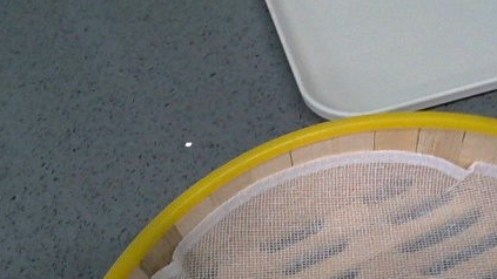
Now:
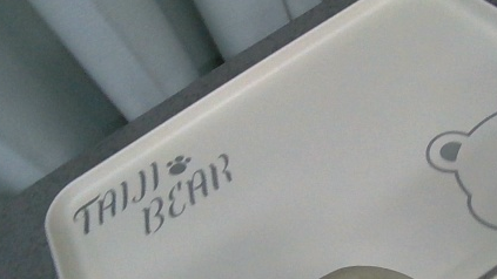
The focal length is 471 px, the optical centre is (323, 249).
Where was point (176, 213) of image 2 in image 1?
out of view
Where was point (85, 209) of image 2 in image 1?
out of view
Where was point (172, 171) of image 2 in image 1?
out of view
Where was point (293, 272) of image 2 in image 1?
[480, 1]
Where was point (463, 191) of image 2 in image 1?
out of view
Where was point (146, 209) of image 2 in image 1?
out of view
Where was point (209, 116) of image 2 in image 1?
out of view
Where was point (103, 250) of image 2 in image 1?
out of view
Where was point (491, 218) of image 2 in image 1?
out of view
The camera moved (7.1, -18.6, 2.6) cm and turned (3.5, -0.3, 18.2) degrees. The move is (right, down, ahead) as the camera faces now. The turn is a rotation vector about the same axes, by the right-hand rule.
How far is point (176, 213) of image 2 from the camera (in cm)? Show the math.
Match in image 1: out of view, so can't triangulate
Depth by eye: about 34.7 cm
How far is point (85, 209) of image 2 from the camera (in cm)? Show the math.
Match in image 1: out of view, so can't triangulate
Depth by eye: about 37.3 cm
